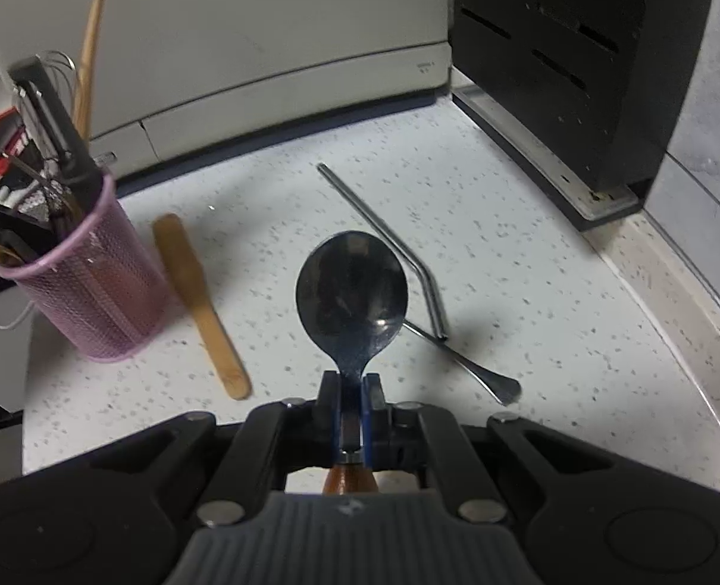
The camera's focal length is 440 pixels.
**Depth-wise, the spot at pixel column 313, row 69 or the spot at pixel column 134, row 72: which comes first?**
the spot at pixel column 134, row 72

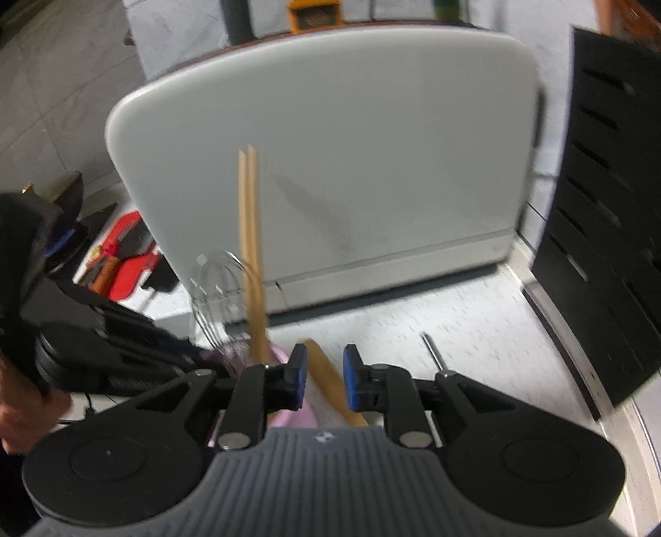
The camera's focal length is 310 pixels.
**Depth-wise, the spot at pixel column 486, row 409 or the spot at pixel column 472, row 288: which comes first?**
the spot at pixel column 486, row 409

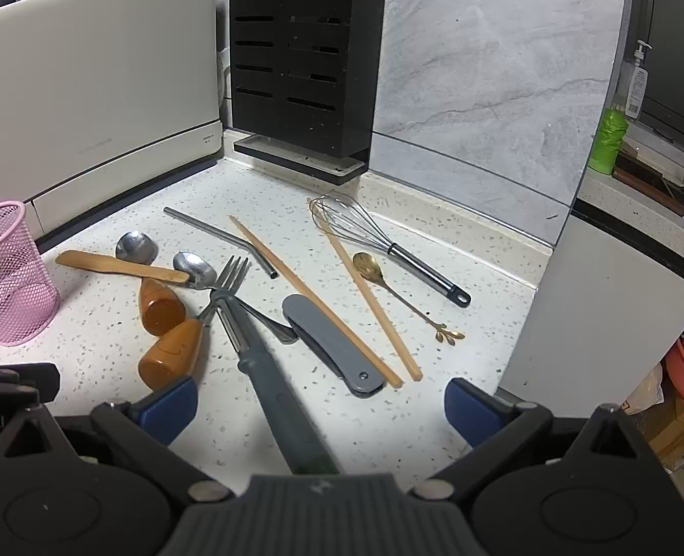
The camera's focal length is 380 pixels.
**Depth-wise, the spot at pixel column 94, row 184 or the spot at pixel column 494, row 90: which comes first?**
the spot at pixel column 494, row 90

